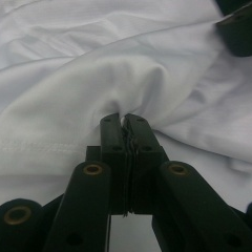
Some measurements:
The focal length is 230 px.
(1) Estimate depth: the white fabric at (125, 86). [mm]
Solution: roughly 103 mm
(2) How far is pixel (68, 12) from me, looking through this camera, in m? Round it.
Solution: roughly 0.19 m
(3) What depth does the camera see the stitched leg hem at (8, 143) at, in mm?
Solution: roughly 89 mm
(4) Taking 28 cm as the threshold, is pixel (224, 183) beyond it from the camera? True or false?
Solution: false
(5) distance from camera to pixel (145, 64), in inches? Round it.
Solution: roughly 4 in
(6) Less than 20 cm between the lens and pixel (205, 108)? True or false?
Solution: true
